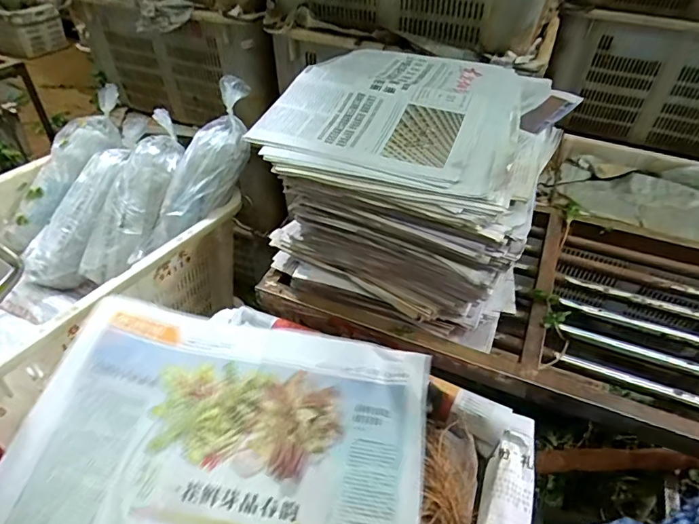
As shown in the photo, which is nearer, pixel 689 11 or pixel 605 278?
pixel 605 278

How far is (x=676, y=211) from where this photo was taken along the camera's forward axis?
1255mm

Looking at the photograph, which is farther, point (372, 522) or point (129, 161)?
point (129, 161)

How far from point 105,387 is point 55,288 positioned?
616mm

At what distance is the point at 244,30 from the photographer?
43.89 inches

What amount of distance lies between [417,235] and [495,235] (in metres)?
0.09

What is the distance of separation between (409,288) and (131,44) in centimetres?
118.3

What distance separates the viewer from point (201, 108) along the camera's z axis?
1388 millimetres

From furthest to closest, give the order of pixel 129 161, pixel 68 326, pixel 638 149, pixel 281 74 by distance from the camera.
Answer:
pixel 638 149 → pixel 281 74 → pixel 129 161 → pixel 68 326

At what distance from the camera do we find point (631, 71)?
1362mm

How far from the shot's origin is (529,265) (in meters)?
0.81

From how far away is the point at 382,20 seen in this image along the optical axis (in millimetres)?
999

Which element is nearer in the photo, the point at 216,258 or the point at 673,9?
the point at 216,258

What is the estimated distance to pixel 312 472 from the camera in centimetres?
45.8

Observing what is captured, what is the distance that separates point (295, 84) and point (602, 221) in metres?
0.66

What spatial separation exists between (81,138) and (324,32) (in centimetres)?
58.6

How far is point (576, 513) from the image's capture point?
3.589 ft

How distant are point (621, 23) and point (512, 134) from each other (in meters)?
1.00

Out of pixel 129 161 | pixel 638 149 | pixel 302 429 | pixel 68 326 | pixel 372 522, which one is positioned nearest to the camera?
pixel 372 522

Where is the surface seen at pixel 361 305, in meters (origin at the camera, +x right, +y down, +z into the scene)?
(0.018, 0.066, 0.706)

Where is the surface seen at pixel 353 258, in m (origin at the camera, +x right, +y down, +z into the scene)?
(0.005, -0.004, 0.656)

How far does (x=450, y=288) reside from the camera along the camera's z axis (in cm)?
60.9

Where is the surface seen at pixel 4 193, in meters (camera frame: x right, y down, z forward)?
(-0.763, -0.151, 1.014)
